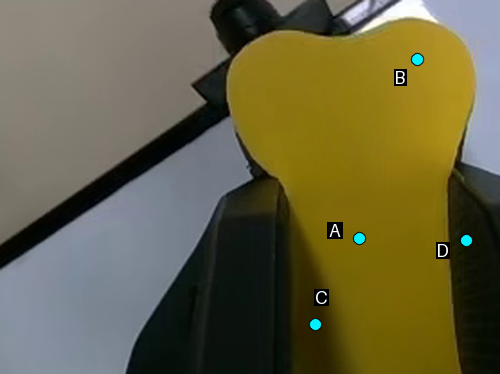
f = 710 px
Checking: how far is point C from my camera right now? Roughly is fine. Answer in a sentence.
The depth is 9 cm.
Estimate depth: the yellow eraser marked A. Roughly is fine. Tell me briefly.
About 10 cm from the camera.
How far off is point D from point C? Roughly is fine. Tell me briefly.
Just about 2 cm.
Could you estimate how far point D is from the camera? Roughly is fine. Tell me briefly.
9 cm, roughly.
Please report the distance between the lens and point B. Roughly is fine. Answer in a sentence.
I'd estimate 10 cm.
